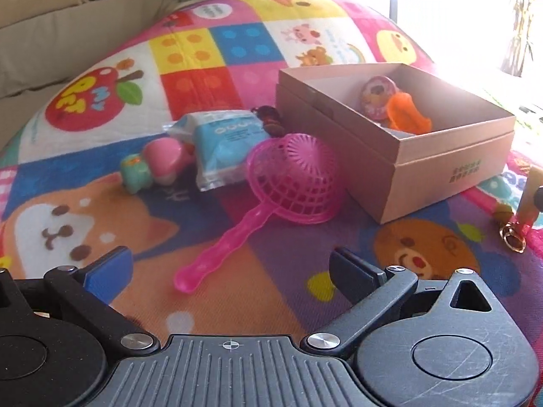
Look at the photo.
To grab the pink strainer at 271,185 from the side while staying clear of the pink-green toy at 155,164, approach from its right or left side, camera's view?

right

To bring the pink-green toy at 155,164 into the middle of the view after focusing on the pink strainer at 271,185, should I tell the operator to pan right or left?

left

